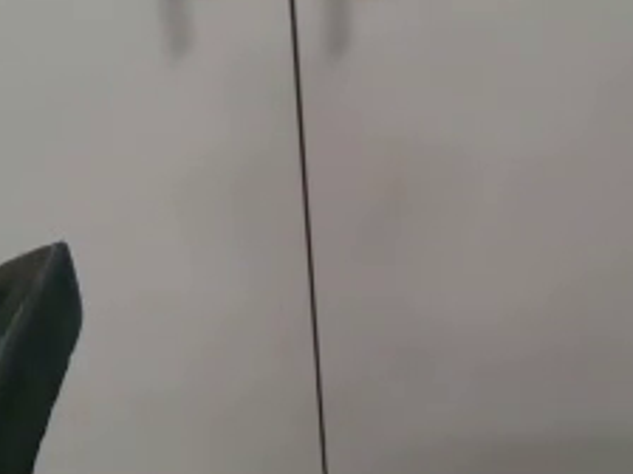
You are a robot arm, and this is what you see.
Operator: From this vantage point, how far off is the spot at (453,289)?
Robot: It's 567 millimetres away.
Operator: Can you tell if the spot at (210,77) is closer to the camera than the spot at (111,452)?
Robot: Yep
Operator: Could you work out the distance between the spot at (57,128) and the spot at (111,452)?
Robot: I'd say 275 millimetres.
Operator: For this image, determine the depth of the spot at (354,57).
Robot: I'd estimate 473 millimetres.
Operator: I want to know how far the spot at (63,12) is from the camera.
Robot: It's about 459 millimetres away.
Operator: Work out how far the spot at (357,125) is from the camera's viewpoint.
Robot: That's 497 millimetres.
